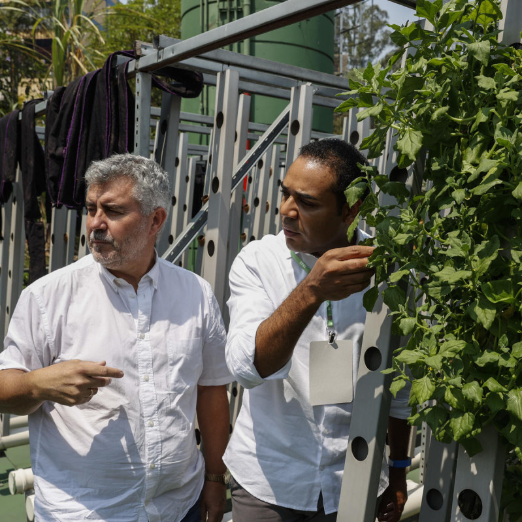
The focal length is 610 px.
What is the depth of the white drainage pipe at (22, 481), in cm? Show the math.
Opposite edges: (20, 468), (20, 493)
Real size ~ 12.4 cm
Apparent size = 493 - 468 = 25 px
Depth = focal length * real size / apparent size = 610 * 12.4 / 25 = 302.6 cm
